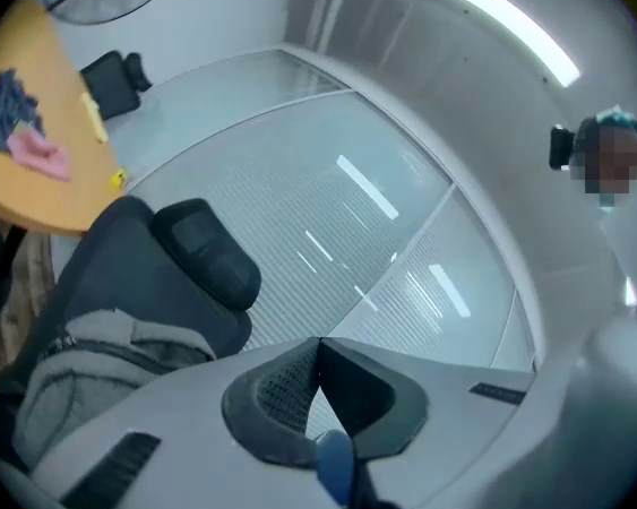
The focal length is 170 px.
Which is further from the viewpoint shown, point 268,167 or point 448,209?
point 448,209

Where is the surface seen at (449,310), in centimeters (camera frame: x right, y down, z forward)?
(69.2, 29.7, 74.9)

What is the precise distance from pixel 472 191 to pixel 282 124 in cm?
146.4

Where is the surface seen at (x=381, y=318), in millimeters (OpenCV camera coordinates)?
(264, 267, 663)

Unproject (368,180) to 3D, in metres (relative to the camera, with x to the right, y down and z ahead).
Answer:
(0.259, -0.386, 0.828)

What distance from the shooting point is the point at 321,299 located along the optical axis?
640 mm

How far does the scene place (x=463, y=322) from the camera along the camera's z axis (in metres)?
0.755

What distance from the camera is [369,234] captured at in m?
0.751

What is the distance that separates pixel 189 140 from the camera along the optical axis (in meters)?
0.642

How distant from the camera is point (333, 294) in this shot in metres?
0.653

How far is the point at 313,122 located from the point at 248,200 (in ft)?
2.061

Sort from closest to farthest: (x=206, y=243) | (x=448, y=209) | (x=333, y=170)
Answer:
(x=206, y=243) < (x=333, y=170) < (x=448, y=209)

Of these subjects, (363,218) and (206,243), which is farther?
(363,218)

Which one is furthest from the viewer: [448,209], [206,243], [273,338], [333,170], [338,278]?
[448,209]

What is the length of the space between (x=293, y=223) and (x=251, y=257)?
0.214 m

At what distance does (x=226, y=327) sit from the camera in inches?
18.05

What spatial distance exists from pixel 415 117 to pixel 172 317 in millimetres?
1971

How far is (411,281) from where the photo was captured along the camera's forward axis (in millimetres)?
734

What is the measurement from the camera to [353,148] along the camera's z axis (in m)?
0.860

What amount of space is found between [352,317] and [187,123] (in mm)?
1292

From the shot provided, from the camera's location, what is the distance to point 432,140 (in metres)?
1.073

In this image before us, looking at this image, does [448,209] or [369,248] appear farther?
[448,209]

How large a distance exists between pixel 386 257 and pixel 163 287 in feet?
2.640
